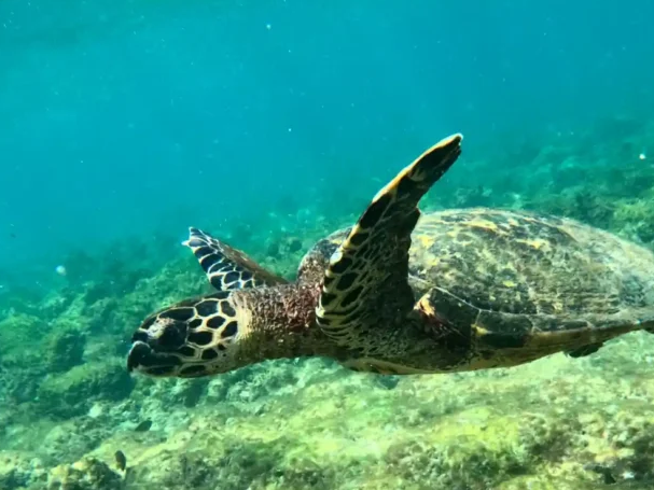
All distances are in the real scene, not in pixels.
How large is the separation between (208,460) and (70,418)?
550cm

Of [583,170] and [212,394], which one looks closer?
[212,394]

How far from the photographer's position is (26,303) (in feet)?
62.3

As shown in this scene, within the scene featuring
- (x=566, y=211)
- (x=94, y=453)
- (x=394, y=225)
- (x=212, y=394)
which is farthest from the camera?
(x=566, y=211)

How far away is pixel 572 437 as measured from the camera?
3375 millimetres

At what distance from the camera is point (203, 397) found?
8266 millimetres

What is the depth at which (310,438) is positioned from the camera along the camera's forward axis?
461cm

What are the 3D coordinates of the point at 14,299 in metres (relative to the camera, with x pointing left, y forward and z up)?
(10.34, 20.12, -1.90)

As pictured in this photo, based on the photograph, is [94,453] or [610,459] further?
[94,453]

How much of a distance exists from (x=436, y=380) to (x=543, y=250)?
8.50 ft

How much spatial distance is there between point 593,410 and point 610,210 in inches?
340

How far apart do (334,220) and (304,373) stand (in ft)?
37.1

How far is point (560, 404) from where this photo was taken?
12.9 feet

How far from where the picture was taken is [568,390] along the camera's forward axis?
14.2 feet

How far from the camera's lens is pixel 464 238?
359 cm

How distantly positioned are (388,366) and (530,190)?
14.7 m

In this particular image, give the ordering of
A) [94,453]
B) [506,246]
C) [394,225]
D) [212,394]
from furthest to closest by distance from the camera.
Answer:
[212,394] → [94,453] → [506,246] → [394,225]

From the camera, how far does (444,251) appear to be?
11.4 feet

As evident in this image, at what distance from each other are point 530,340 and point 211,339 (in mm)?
1779

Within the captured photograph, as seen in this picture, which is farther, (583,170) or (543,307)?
(583,170)

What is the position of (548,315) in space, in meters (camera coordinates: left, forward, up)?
(-1.34, 3.24, -0.42)

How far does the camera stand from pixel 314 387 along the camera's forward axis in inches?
257

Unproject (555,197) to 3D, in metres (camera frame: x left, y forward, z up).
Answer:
(-5.67, 13.43, 1.18)
